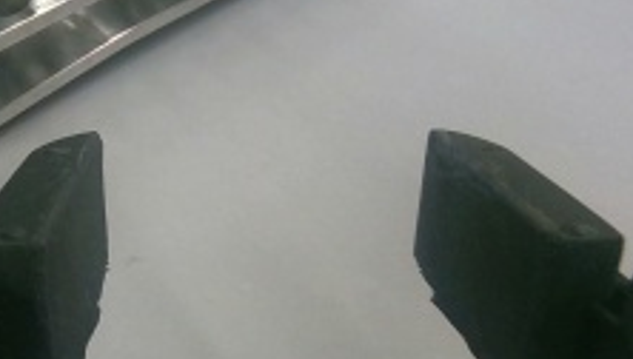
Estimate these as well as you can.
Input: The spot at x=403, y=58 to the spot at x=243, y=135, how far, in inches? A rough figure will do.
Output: Around 3 in.
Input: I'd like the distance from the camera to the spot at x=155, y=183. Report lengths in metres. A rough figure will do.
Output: Around 0.21 m.
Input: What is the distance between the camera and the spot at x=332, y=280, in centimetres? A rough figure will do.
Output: Around 19 cm.
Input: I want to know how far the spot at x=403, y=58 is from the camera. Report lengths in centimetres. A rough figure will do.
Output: Around 26 cm.
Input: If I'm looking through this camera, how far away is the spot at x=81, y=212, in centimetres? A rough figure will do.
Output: Around 9 cm.
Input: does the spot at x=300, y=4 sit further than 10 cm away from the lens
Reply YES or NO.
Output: YES.
